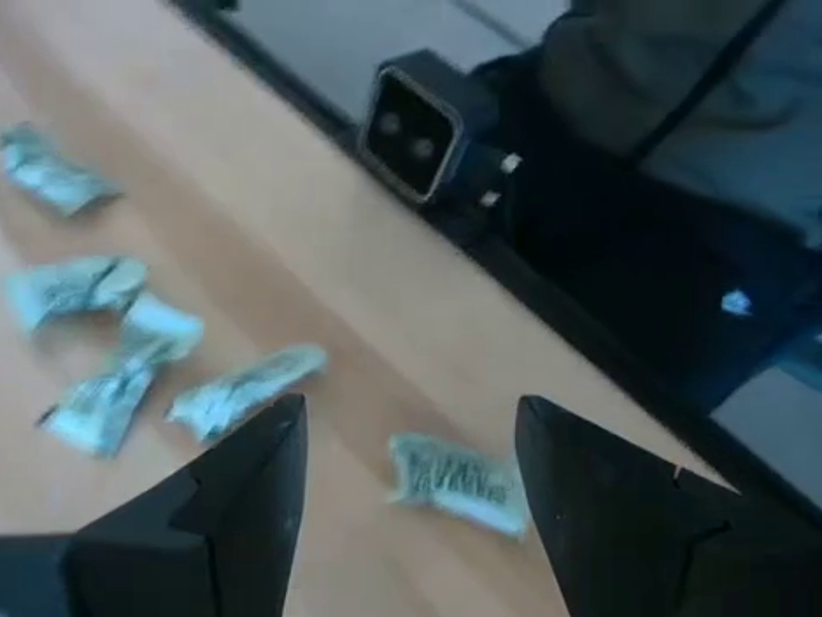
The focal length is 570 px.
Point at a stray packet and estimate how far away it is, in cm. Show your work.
Location: (453, 481)
Edges: (450, 512), (469, 450)
Size in the image = √((469 − 450)² + (512 − 450)²) = 65 px
Real size ≈ 2.0 cm
Depth = focal length × real size / size in the image = 570 × 2.0 / 65 = 17.5 cm
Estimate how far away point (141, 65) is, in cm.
28.1
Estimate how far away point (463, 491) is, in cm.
17.1
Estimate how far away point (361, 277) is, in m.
0.23
